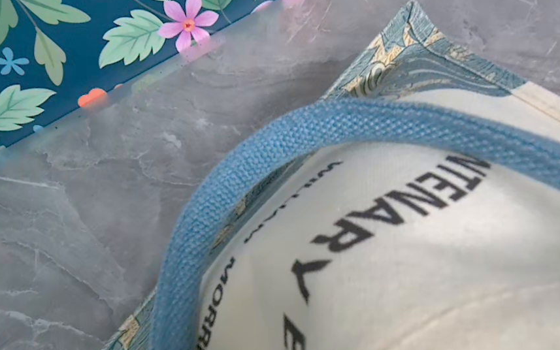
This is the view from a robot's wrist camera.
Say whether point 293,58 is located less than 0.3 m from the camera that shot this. no
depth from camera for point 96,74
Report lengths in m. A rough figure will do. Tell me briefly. In camera coordinates, point 96,74 has a depth of 0.49 m.
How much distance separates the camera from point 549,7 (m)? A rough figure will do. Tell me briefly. From the lens, point 549,7 is about 0.40 m away.
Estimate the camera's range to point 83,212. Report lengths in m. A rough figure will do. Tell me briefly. The depth of point 83,212 is 0.44 m.
